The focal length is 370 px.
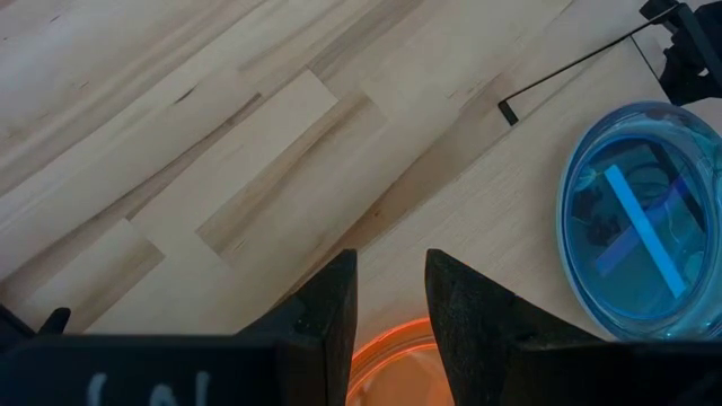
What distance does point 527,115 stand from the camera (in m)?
0.235

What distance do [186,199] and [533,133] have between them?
27.3 cm

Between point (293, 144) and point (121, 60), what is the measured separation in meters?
0.158

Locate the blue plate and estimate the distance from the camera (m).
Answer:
(643, 220), 0.239 m

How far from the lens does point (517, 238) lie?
8.72 inches

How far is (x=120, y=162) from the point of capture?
0.298 m

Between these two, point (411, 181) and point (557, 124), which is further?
point (411, 181)

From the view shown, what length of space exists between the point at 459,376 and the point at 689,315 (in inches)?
9.80

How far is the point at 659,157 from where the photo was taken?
243mm

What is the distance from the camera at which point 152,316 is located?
0.973 feet

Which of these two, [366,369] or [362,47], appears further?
[362,47]

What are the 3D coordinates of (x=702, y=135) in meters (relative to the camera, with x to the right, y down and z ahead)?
(0.223, -0.047, 0.238)

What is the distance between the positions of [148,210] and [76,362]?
1.008 feet

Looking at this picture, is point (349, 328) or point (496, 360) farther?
point (349, 328)

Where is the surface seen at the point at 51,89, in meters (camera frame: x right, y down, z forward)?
(-0.250, -0.094, 0.289)

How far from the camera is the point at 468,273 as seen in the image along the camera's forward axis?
0.290 ft

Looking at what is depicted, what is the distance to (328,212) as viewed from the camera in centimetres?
34.0

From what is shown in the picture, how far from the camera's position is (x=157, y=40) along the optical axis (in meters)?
0.312
